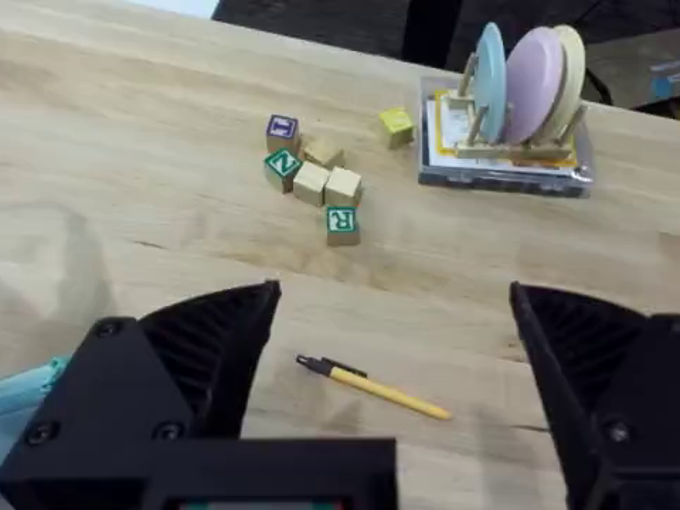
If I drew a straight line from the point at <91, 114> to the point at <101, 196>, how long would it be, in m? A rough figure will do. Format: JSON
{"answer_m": 0.11}
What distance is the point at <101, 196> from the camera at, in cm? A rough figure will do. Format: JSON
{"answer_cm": 55}
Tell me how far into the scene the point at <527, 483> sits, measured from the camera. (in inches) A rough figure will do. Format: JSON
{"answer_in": 17}
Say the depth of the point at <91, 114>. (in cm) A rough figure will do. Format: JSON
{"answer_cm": 59}
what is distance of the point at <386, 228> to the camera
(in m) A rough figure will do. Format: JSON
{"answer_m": 0.54}
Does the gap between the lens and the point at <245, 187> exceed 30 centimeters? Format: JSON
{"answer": true}
